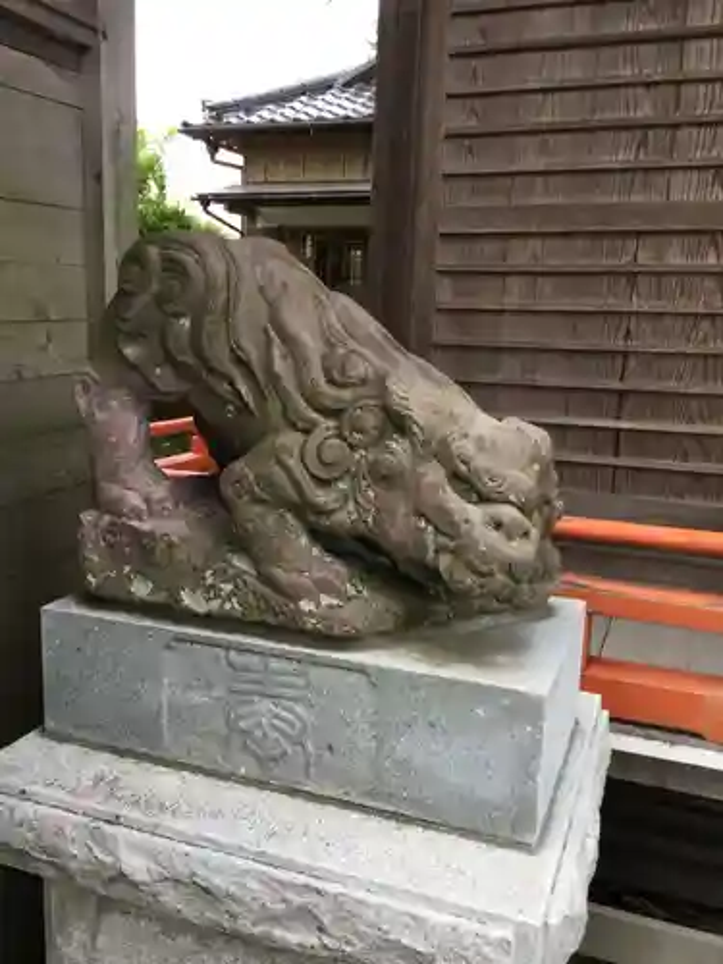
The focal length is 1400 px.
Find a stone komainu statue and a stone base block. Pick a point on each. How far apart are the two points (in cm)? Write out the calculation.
Stone komainu statue: at (301, 457), depth ≈ 192.5 cm
Stone base block: at (336, 708), depth ≈ 192.1 cm
Offset in the image plane ≈ 34.6 cm
Depth offset = 192.5 - 192.1 = 0.4 cm
Straight-line distance = √(offset in the image plane² + depth offset²) = √(34.6² + 0.4²) = 34.6 cm
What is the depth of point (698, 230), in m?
2.39
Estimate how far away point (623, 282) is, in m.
2.43
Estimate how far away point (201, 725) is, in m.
1.95
